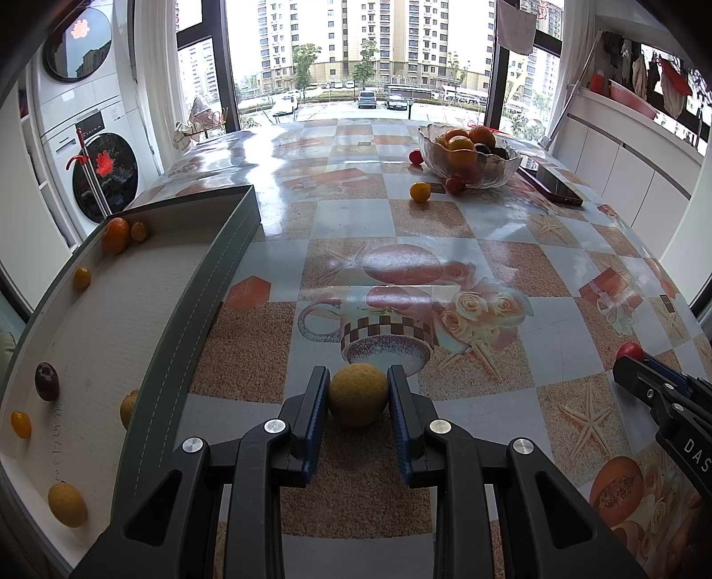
Roughly how far is the spot at pixel 322,442 from the spot at pixel 468,216 in the actual scene?

8.6 in or so.

how much deeper in the frame is the spot at pixel 322,442 than the spot at pixel 418,409

Looks like 0.9 in.

closer to camera: the spot at pixel 403,496 or the spot at pixel 363,350?

It looks like the spot at pixel 403,496 is nearer.

Which of these is closer to the viewer: the spot at pixel 468,216 or the spot at pixel 420,365?

I'd say the spot at pixel 420,365.

Report the depth value at the spot at pixel 527,246.

7.9 in.

Any idea how far the spot at pixel 527,246 is from the spot at pixel 363,350?

About 6.8 in apart.

dist the spot at pixel 420,365 to the spot at pixel 418,409?

I get 1.9 in.

